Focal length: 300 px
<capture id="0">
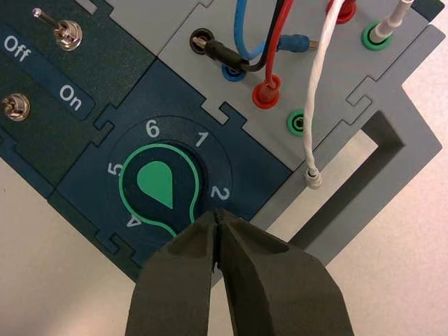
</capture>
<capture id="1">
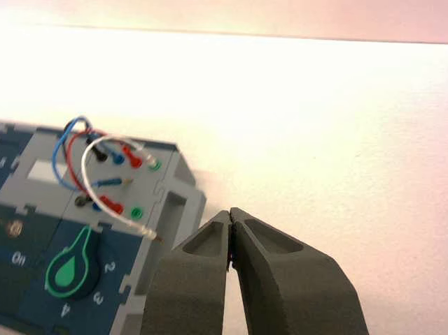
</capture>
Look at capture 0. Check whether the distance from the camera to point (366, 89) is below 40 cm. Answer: Yes.
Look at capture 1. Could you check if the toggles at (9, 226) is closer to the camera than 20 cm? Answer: No.
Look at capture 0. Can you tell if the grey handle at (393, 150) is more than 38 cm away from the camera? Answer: No.
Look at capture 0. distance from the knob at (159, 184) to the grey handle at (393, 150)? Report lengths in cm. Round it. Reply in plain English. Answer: roughly 12 cm
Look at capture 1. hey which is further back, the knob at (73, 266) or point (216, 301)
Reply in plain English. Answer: The knob at (73, 266), by depth.
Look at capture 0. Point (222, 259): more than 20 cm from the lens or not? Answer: No.
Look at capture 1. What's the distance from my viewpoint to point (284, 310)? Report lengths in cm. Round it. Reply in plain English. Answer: Approximately 7 cm.
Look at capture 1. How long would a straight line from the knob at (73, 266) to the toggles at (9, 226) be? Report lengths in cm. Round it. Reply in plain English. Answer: About 11 cm.
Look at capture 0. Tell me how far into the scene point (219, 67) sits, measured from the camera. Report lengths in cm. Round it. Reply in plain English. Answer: Its depth is about 16 cm.
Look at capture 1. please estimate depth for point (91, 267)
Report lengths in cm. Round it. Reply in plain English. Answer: Close to 26 cm.
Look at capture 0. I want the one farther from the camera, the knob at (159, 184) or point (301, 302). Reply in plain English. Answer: That's the knob at (159, 184).
